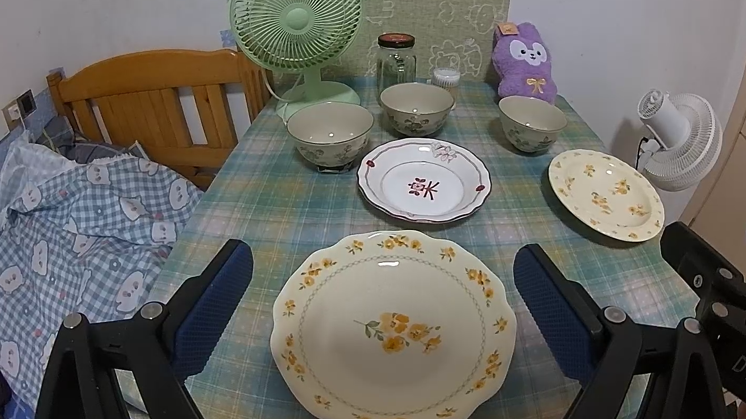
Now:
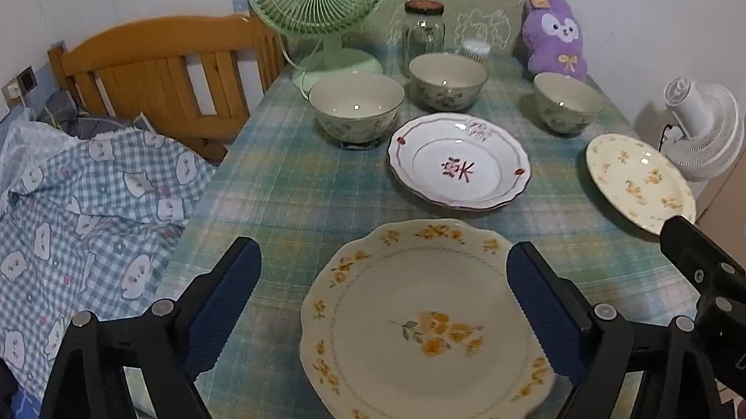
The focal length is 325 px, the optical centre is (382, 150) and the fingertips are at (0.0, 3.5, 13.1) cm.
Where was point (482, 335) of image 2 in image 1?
[439, 334]
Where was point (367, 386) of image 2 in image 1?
[330, 375]
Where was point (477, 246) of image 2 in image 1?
[434, 254]
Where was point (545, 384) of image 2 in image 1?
[497, 378]
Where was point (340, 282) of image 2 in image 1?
[308, 285]
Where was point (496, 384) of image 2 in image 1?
[452, 378]
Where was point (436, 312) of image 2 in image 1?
[397, 313]
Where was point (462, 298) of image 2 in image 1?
[421, 301]
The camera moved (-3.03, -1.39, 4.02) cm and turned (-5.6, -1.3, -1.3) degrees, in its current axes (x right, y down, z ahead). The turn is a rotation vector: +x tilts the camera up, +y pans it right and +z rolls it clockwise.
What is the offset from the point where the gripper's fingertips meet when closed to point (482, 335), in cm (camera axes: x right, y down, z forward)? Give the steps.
Same point in image 1: (439, 334)
Lens distortion: too large to triangulate
Depth by eye: about 23.6 cm
Right of the camera: about 8.5 cm
Down from the camera: about 15.9 cm
From the fingertips = (right, down, depth) - fingertips = (8.5, 15.9, 23.6) - (0.0, 3.5, 13.1) = (8.5, 12.4, 10.5) cm
Would closing now pinch that exact spot? no
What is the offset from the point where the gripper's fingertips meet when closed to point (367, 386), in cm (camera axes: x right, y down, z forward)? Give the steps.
Same point in image 1: (330, 375)
Lens distortion: significant, but it mostly cancels in the depth
With the camera's turn undone = (330, 375) rotated by (5.6, 1.3, 1.3) degrees = (336, 329)
Shift in y = 329 - 386 = -57 px
Pixels from centre = 329 - 150 = 179 px
Depth = (focal length * move down - pixels from centre * move ahead) / shift = (325 * (-1.39) - 179 * 4.02) / (-57) = (-451.75 - 719.58) / (-57) = -1171.33 / (-57) = 20.5 cm
Right of the camera: about -1.2 cm
Down from the camera: about 18.5 cm
From the fingertips = (right, down, depth) - fingertips = (-1.2, 18.5, 20.5) - (0.0, 3.5, 13.1) = (-1.2, 15.0, 7.4) cm
Would closing now pinch that exact spot? no
